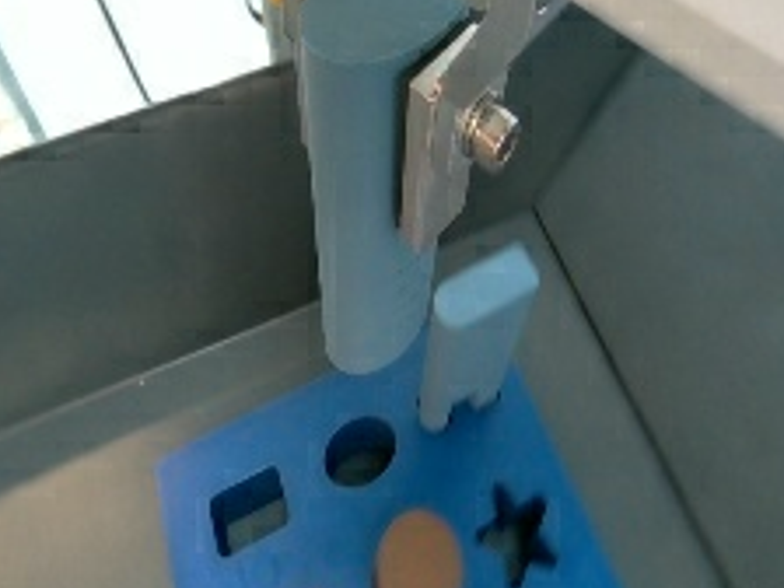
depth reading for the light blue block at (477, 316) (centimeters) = 25.8
